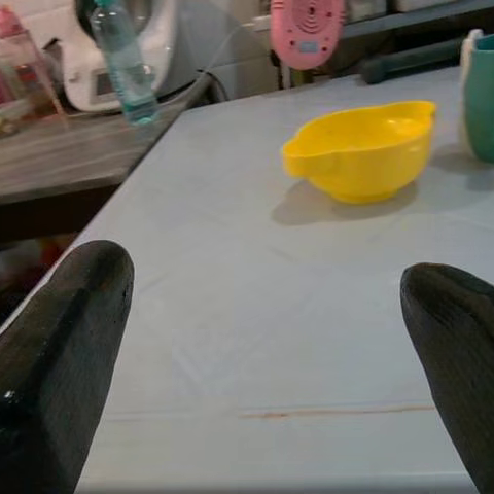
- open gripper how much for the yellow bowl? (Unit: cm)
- Probably around 10.7 centimeters.
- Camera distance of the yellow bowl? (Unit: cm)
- Around 29.0 centimeters.
